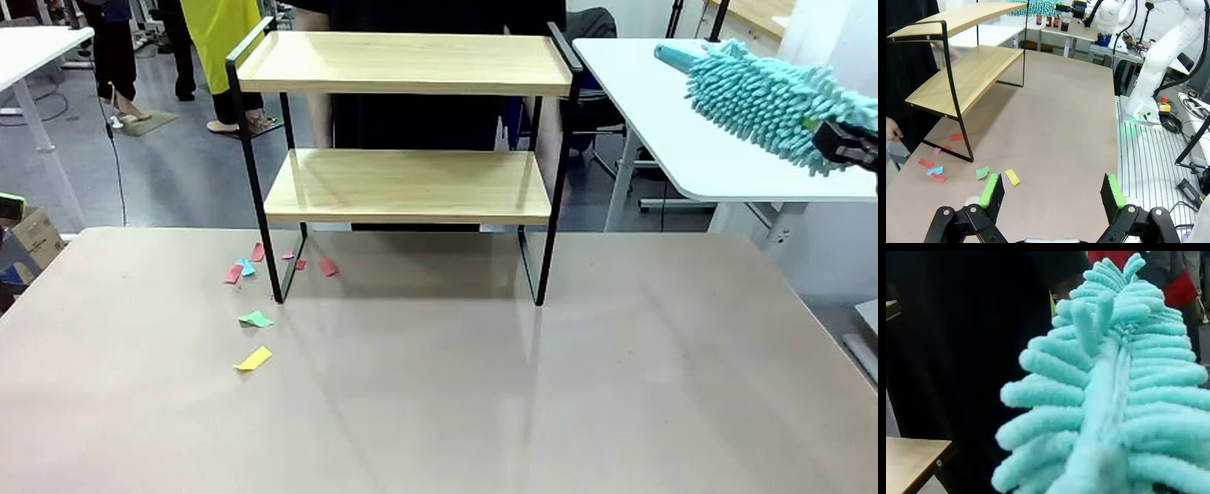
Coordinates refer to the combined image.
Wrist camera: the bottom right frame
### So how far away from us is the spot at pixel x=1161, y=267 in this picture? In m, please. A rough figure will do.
2.26 meters

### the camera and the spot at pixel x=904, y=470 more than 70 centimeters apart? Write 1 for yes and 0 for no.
0

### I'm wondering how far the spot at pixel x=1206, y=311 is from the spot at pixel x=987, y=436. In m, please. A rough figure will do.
3.02 meters

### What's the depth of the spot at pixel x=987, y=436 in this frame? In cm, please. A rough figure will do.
73 centimeters

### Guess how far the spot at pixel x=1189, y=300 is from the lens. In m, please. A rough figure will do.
2.29 meters

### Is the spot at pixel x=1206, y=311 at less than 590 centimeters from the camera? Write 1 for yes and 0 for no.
1

